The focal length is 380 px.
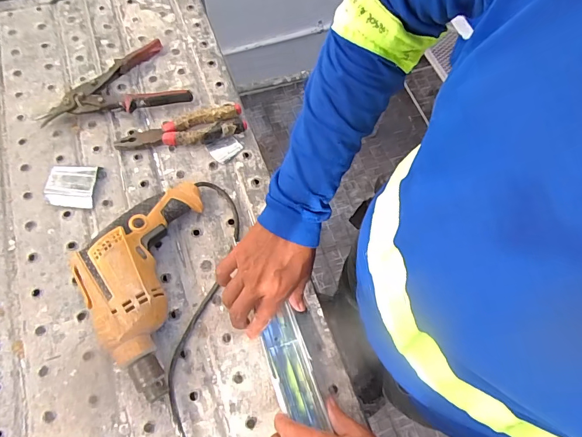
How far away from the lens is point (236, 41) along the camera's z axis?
4.750 feet

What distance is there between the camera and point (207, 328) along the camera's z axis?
47.5 centimetres

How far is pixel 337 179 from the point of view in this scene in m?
0.401

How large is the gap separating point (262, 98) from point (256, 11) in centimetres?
38.3

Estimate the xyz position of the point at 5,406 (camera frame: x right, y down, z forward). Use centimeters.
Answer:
(-32.2, 21.2, 43.0)

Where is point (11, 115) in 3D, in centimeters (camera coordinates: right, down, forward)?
(-44.3, -16.3, 60.4)

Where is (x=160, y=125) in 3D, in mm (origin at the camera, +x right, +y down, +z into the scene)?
(-209, -148, 610)

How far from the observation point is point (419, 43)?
34.6 centimetres

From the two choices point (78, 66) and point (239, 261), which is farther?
point (78, 66)

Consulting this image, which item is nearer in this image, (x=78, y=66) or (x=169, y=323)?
(x=169, y=323)

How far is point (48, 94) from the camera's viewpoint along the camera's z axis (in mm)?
622

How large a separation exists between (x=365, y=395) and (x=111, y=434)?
94.9 centimetres

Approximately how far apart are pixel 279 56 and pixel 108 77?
3.571ft

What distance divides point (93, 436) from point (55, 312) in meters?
0.154

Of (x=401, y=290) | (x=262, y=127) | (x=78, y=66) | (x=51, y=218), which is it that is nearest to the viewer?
(x=401, y=290)

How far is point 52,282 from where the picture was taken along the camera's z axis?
1.610ft

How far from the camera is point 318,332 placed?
0.478 metres

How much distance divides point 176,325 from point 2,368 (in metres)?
0.202

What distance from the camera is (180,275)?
501mm

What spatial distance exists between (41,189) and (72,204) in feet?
0.193

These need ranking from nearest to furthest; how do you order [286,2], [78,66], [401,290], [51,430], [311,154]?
[401,290]
[311,154]
[51,430]
[78,66]
[286,2]

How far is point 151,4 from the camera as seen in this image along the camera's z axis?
0.714 m

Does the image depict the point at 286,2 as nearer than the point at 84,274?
No
